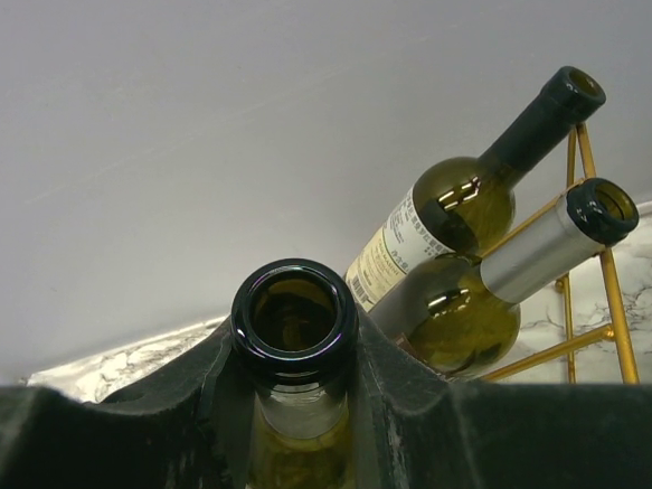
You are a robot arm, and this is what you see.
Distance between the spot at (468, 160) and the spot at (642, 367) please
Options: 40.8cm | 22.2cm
22.2cm
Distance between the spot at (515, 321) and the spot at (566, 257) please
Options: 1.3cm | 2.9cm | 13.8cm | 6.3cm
6.3cm
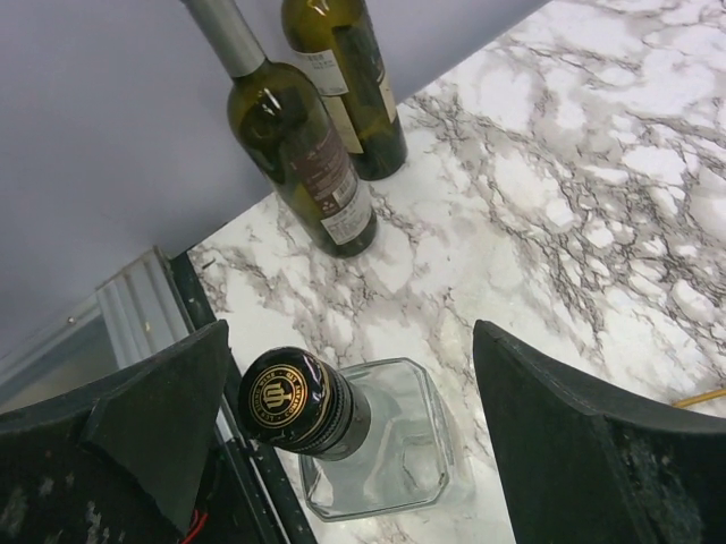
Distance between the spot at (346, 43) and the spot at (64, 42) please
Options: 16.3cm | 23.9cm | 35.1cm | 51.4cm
23.9cm
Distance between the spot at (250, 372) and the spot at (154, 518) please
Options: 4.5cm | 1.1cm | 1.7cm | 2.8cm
4.5cm
